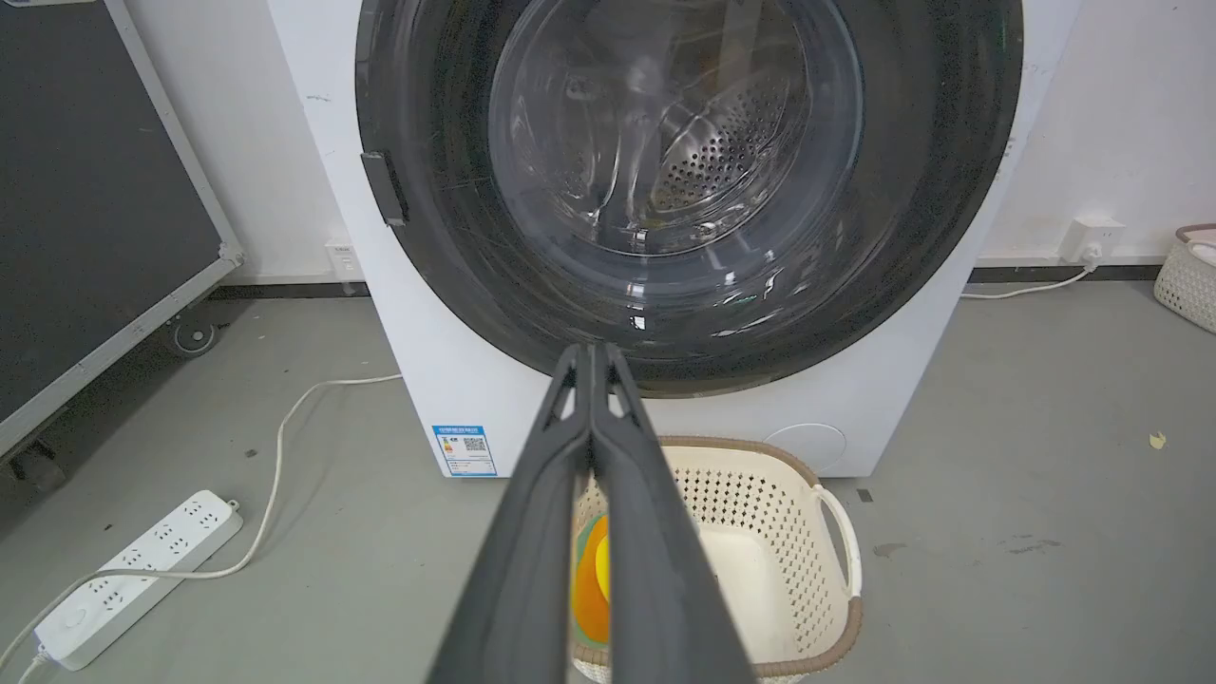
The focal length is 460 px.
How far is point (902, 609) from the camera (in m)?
0.527
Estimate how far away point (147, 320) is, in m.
0.868
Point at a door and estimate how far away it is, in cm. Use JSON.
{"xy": [457, 256], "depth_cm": 42.3}
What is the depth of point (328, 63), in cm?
35.6
